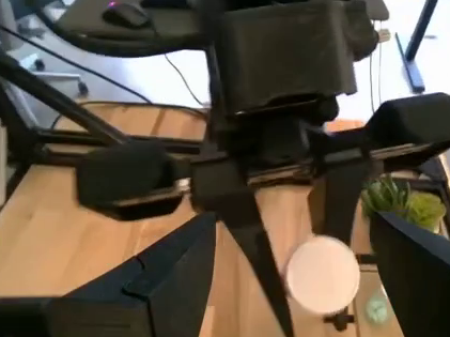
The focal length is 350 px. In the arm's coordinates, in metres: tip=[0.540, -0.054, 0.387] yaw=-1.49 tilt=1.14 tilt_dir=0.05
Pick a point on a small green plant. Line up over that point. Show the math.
Small green plant: pixel (419, 207)
Spot straight below the gripper: (289, 265)
Gap right in the picture ≈ 0.231 m
Gap up in the picture ≈ 0.247 m
Picture right, in the arm's axes = (cos(yaw), sin(yaw)) = (cos(-1.49), sin(-1.49)) = (0.081, -0.997)
Picture up, in the arm's axes = (-sin(yaw), cos(yaw)) = (0.997, 0.081)
Move = gap right · picture right + gap up · picture up = 0.231 · (0.081, -0.997) + 0.247 · (0.997, 0.081) = (0.265, -0.210) m
New position = tip + move = (0.540, -0.054) + (0.265, -0.210) = (0.805, -0.264) m
Length of the move = √(0.265² + (-0.210)²) = 0.338 m
Lined up before moving (within 0.02 m)? 0.338 ≥ 0.02, so no
